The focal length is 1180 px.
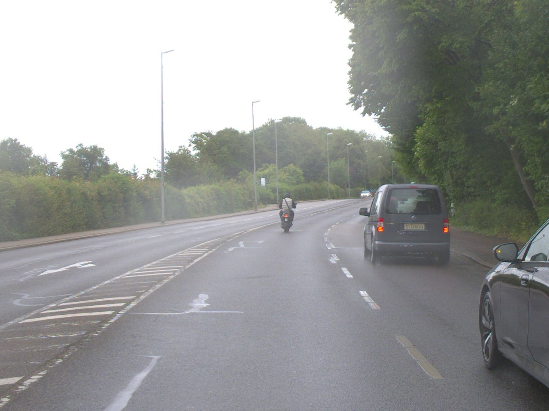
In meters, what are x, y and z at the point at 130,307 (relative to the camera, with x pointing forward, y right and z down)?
(15.91, -1.95, 1.37)

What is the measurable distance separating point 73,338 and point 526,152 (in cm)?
2693

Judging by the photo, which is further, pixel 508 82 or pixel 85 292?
pixel 508 82

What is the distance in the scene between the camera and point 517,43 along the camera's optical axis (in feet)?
103

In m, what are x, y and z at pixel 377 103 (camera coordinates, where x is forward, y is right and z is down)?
(67.36, 5.92, -5.83)

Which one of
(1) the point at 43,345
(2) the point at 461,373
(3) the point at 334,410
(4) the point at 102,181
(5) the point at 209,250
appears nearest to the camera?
(3) the point at 334,410

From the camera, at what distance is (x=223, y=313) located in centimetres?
1515

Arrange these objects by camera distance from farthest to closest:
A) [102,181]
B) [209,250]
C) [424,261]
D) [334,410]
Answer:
1. [102,181]
2. [209,250]
3. [424,261]
4. [334,410]

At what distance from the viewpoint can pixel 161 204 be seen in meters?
72.8

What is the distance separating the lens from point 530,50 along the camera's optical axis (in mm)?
31410

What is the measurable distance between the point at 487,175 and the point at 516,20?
1199 cm

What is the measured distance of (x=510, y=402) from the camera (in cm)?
883

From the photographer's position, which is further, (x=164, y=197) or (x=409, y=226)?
(x=164, y=197)

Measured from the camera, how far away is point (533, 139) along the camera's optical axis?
30.6 metres

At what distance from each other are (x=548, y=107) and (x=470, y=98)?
7.74 m

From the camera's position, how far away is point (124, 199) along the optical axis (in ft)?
206

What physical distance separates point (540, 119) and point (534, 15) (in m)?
3.28

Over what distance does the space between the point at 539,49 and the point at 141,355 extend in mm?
19394

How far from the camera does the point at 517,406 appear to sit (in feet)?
28.4

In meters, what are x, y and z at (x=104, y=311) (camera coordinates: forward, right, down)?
(15.40, -2.22, 1.38)

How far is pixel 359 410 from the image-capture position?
8507 mm

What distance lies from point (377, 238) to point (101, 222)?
32.1 meters

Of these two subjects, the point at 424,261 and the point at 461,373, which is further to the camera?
the point at 424,261
